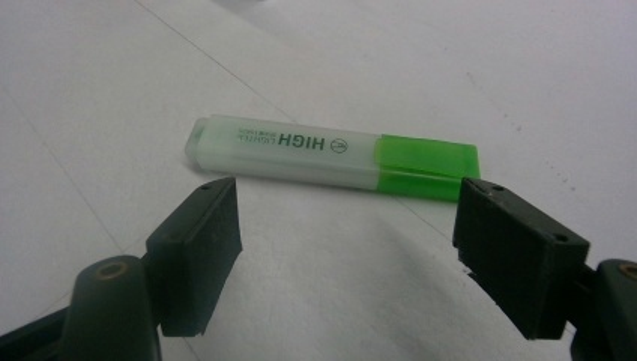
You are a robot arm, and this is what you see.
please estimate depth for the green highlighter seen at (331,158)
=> 132 mm
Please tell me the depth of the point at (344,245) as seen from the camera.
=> 128 mm
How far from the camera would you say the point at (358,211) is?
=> 136 mm
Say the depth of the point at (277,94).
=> 170 mm
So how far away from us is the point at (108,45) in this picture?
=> 191 mm
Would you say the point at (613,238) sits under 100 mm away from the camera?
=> Nope
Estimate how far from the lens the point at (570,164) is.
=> 149 mm
